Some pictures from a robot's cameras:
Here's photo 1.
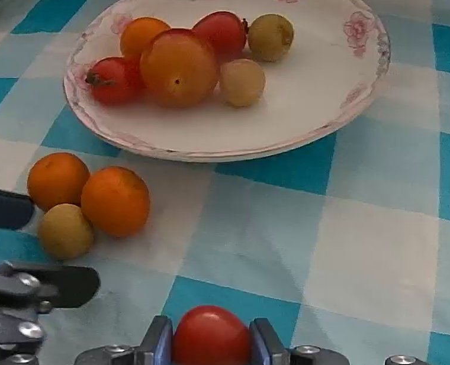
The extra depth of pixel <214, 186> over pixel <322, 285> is 1.5 in.
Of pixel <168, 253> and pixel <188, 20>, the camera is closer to pixel <168, 253>.
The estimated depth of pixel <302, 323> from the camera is 6.8 in.
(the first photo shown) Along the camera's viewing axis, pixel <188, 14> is 11.5 in out.
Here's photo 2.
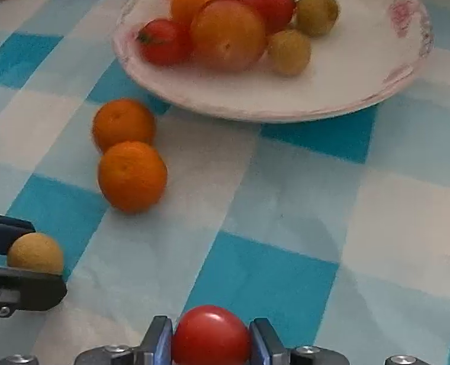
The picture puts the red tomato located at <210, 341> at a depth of 5.1 in.
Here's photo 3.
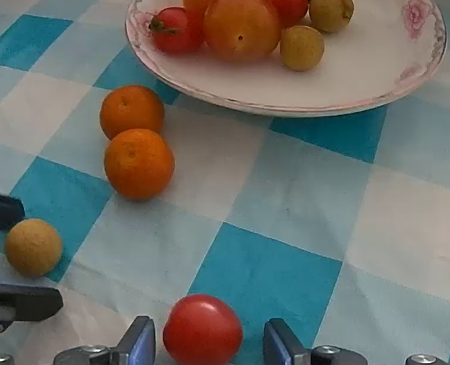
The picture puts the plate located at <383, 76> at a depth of 9.0 in.
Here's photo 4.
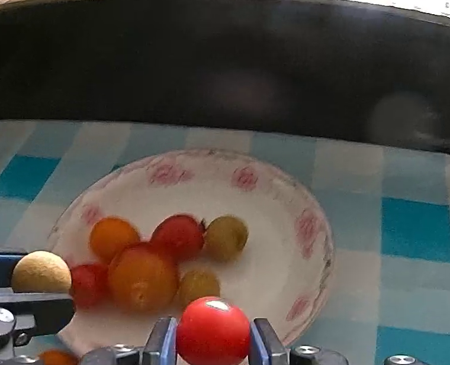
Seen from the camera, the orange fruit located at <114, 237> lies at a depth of 10.7 in.
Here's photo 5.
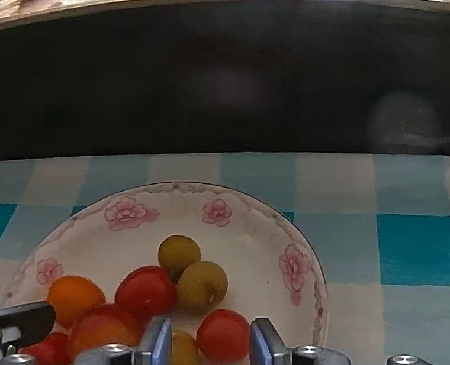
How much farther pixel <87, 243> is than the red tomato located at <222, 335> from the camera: 2.5 in.
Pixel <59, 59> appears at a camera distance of 11.6 in.
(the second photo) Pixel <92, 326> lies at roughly 7.0 in from the camera.
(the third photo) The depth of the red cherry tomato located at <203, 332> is 5.2 in.
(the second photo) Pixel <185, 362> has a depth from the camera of 5.2 in.
